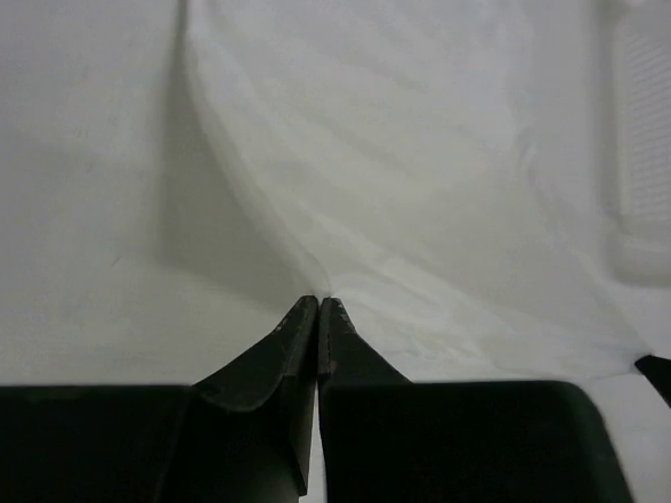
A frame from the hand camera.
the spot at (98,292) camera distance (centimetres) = 21
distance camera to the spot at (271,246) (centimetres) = 26
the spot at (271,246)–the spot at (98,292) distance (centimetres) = 9
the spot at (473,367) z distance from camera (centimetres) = 36
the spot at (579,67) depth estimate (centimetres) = 50
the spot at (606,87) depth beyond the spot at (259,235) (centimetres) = 28
